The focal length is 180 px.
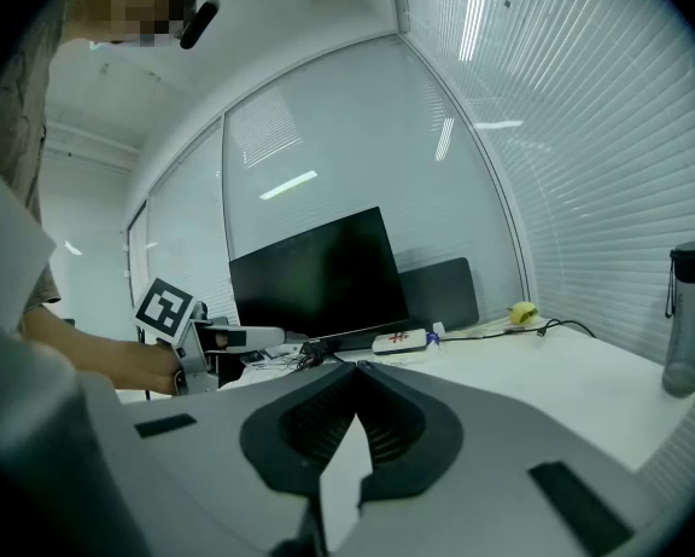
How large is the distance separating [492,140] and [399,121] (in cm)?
38.9

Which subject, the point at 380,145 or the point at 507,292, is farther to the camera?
the point at 380,145

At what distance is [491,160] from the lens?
1.670 ft

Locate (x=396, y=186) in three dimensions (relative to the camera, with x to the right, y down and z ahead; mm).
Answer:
(186, -352, 639)

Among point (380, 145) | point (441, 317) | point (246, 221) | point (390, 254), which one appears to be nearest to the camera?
point (390, 254)

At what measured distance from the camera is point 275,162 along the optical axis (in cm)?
78.6

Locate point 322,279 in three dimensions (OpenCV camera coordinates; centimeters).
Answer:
(-7.8, 0.4, 57.1)

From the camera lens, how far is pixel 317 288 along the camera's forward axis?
0.57 metres

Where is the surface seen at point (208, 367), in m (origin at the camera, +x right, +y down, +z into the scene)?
(-0.166, 0.107, 0.177)

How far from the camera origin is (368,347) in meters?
0.65

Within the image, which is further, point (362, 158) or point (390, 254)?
point (362, 158)

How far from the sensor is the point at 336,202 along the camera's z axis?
0.71 m

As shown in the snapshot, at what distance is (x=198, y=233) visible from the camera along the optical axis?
0.96 meters

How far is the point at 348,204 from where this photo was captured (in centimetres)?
69.5

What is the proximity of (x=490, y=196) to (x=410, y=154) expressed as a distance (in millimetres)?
350

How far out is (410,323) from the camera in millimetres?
602

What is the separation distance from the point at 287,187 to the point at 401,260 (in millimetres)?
600

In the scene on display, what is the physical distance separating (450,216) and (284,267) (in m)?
0.62

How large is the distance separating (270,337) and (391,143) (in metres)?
0.80

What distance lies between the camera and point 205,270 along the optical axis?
938 mm

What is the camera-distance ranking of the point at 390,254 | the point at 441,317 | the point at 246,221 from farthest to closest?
the point at 246,221 > the point at 441,317 > the point at 390,254

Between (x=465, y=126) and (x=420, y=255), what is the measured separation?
601mm
